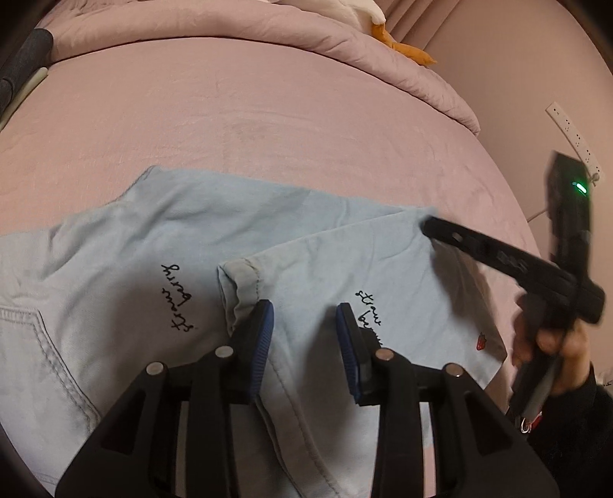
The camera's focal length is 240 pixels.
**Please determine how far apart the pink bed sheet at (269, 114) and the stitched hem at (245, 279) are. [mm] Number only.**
164

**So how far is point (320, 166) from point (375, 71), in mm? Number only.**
389

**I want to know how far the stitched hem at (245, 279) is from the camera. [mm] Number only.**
112

